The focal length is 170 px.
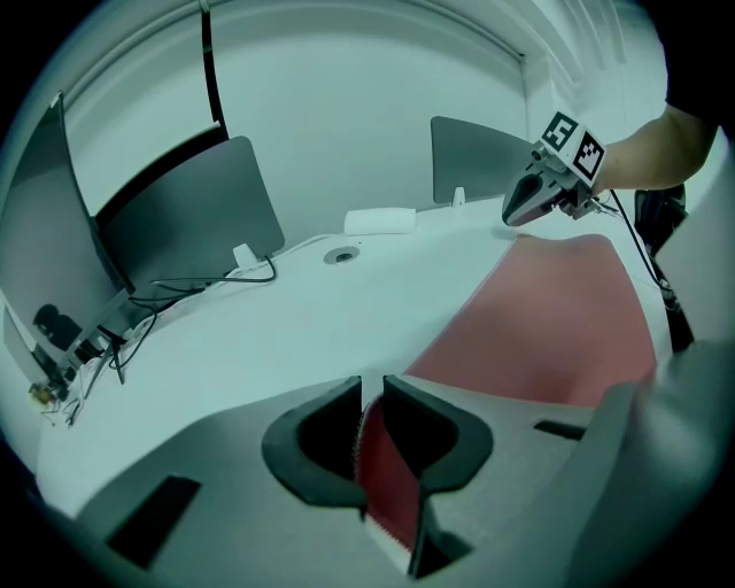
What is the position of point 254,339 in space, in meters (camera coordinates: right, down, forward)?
(-0.135, 0.055, 0.180)

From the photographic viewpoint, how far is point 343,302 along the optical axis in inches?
8.18

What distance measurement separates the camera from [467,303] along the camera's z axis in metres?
0.171

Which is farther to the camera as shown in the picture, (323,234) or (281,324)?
(323,234)

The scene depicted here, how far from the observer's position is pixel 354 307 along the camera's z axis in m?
0.198

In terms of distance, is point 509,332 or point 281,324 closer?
point 509,332

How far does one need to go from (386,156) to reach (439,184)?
165 mm

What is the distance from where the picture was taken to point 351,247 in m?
0.330

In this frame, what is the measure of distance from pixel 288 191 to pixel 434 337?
0.390 meters

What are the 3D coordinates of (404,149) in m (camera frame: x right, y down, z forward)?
(0.091, -0.362, 0.363)

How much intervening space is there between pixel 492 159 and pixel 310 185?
0.594 m

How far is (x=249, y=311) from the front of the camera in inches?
8.79

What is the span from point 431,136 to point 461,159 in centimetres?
11.9

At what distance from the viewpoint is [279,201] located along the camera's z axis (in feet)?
1.064

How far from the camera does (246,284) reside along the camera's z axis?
0.290 m

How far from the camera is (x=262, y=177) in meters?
0.271

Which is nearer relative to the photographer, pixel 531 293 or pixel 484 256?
pixel 531 293

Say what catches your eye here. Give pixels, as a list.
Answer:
- partition panel (194, 224)
